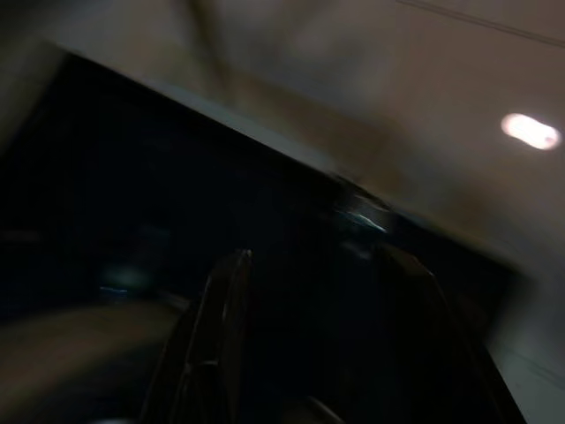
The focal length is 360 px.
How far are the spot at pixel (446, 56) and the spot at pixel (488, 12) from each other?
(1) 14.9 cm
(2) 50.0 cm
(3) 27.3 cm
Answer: (1) 14.9 cm
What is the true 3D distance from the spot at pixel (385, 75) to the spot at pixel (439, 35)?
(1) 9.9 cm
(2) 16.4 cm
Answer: (2) 16.4 cm
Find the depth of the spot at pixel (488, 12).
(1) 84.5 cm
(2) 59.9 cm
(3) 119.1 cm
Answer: (1) 84.5 cm
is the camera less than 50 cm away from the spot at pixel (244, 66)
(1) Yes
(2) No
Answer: (2) No
